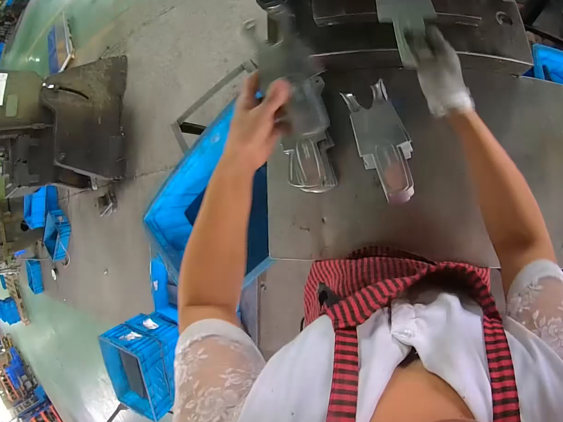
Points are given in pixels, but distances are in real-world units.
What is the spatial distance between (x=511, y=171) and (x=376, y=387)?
0.905 feet

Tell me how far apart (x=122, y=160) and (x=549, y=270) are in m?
2.01

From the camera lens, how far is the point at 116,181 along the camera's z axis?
1.70m

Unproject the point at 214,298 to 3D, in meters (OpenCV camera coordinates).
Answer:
(-0.079, 0.101, 0.314)

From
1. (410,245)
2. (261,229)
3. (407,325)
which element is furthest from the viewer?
(261,229)

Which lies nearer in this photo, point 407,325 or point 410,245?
point 407,325

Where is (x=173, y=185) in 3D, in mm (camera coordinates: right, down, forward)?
(-260, -65, 651)

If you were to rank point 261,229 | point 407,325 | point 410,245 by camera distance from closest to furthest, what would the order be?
point 407,325 < point 410,245 < point 261,229

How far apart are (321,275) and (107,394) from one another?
3.83m

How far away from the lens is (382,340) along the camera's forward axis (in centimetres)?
21.9

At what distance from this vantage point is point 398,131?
390 mm

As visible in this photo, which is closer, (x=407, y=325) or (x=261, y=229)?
(x=407, y=325)

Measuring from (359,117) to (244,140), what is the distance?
0.642 ft

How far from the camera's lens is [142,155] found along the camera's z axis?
162.8 cm

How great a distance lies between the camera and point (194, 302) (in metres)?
0.31

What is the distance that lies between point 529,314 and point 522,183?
158 millimetres

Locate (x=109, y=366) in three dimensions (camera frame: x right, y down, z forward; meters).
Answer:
(-0.890, 0.755, 1.072)

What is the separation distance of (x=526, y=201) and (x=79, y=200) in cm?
266.6

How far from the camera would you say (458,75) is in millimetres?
266

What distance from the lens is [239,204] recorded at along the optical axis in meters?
0.33

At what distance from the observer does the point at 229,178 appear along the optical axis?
314 millimetres

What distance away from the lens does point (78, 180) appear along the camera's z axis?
5.061 feet
